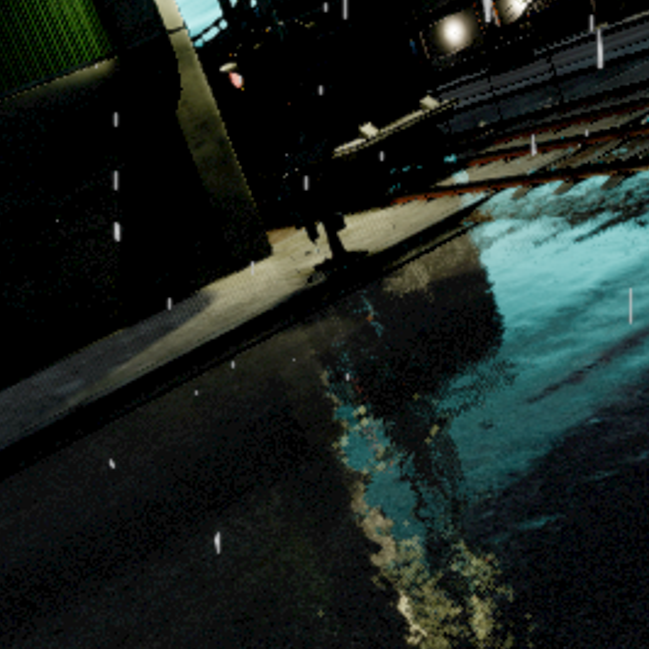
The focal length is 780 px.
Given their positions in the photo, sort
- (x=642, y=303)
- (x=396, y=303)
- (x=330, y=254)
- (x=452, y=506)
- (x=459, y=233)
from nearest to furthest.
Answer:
(x=452, y=506), (x=642, y=303), (x=396, y=303), (x=459, y=233), (x=330, y=254)

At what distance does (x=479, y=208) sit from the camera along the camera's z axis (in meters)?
14.0

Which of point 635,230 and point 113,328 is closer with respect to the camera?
point 635,230

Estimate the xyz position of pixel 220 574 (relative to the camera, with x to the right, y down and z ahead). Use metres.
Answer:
(-0.79, 1.85, 5.69)

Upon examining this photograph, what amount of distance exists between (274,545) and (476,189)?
10237 mm

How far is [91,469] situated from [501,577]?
17.9 feet

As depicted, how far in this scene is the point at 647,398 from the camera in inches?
246

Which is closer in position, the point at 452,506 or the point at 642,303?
the point at 452,506

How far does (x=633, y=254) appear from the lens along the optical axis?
9443 mm

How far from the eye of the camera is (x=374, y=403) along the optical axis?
784 centimetres

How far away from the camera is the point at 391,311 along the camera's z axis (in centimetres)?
1065

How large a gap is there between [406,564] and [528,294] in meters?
4.95

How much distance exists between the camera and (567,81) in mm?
32143

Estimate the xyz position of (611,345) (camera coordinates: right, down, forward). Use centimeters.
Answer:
(235, 19, 734)

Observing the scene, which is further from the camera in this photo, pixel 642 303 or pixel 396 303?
pixel 396 303

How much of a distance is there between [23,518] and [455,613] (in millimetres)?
5299

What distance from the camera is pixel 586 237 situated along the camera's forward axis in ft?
35.1

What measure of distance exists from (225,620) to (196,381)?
5829 mm

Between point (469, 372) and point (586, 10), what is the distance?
4665cm

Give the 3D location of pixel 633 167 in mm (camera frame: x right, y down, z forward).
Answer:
(4129, -2178, 12102)

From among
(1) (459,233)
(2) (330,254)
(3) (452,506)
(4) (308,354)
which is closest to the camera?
(3) (452,506)

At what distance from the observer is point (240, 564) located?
574 cm

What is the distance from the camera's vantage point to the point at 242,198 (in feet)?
53.6
